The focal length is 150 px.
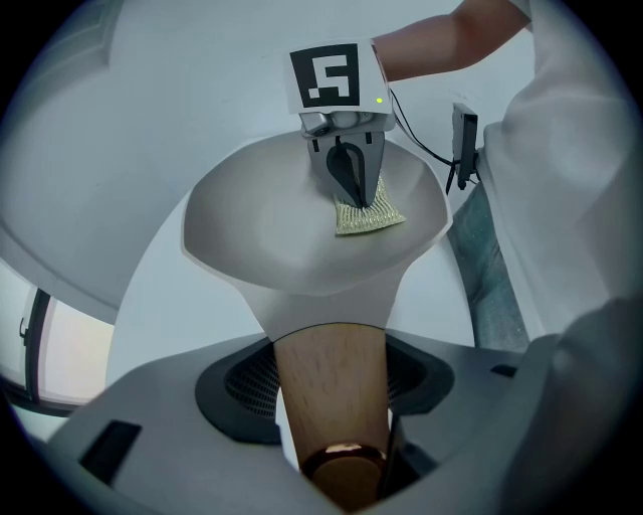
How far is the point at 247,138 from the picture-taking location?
1.719 ft

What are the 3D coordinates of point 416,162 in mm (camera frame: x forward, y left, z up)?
(169, -127, 129)

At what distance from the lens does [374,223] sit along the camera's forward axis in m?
0.199

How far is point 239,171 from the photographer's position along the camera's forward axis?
20.1 cm

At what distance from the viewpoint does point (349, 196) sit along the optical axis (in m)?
0.210

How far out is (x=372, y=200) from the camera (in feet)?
0.674

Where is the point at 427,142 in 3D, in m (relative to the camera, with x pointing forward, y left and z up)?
(0.428, -0.395, 0.434)

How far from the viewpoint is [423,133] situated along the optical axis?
40.7cm

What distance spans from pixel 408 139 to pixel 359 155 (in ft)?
1.665

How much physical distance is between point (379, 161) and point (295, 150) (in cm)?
15.2

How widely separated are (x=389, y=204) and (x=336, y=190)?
8.0cm

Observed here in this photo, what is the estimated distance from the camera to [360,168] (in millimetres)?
175

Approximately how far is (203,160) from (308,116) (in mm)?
903

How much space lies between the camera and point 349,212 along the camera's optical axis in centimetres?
22.0

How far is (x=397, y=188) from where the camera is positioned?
20.2 centimetres

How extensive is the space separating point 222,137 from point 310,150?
2.303 ft

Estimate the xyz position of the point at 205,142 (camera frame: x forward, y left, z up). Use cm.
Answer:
(53.1, 58.4, 56.6)

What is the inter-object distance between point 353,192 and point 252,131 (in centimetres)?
62.8
